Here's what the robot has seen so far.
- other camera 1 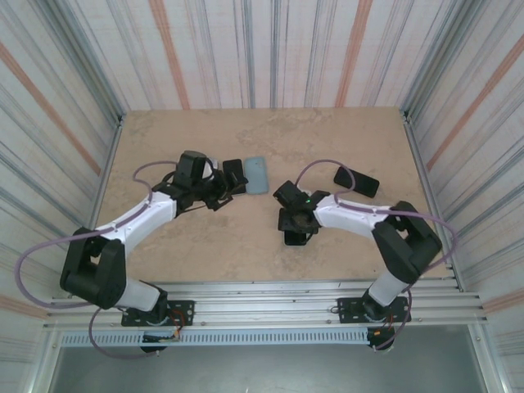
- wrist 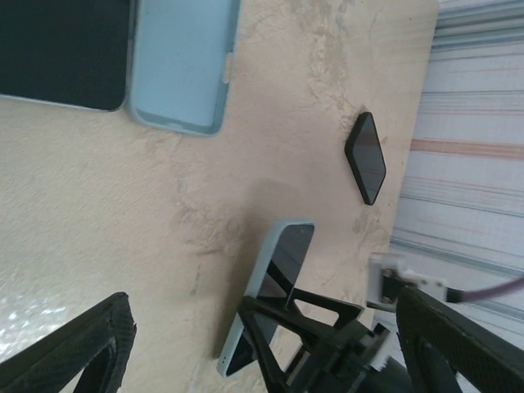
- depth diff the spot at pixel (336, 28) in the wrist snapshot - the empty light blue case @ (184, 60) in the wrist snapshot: 0.144 metres
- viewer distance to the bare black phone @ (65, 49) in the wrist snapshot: 0.152 metres
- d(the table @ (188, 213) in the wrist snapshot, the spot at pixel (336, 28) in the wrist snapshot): 0.268 metres
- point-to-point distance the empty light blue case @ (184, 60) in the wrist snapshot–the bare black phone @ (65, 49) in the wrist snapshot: 0.074 metres
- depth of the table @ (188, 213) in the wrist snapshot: 0.236 metres
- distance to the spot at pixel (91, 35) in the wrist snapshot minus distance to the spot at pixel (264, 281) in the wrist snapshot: -0.111 metres
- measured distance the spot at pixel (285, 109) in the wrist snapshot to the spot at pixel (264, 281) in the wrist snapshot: 0.161 metres
